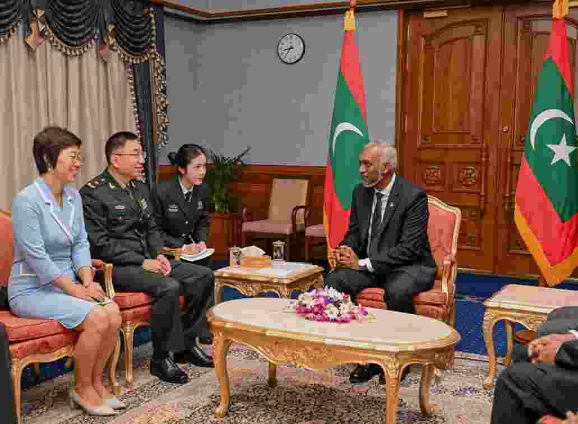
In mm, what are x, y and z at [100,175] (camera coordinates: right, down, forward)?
(-1100, -211, 4008)

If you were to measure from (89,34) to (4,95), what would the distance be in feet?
3.33

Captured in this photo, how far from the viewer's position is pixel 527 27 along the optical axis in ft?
21.5

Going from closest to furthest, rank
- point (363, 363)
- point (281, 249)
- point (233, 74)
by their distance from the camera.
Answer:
point (363, 363)
point (281, 249)
point (233, 74)

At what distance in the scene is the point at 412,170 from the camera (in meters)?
7.16

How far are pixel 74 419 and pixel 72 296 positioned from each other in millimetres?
575

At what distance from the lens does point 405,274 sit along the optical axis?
3959 millimetres

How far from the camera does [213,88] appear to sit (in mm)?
8180

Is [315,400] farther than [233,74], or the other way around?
[233,74]

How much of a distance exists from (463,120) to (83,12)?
376cm

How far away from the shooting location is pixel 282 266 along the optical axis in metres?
4.53

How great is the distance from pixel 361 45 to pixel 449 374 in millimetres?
4322

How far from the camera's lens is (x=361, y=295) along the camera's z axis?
3.99 m

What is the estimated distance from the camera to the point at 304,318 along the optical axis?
10.5 feet

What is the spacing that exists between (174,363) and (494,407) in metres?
1.98

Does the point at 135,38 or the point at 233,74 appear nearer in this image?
the point at 135,38

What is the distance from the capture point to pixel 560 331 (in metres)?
2.81

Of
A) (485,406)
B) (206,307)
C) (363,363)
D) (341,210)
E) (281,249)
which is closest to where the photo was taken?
(363,363)

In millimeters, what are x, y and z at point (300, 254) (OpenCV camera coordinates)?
(122, 462, 7508)

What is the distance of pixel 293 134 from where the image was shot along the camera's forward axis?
25.4 feet

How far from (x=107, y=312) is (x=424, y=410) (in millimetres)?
1577

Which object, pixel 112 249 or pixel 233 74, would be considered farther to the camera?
pixel 233 74

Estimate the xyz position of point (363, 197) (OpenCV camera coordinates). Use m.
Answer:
(0.46, -0.09, 4.27)
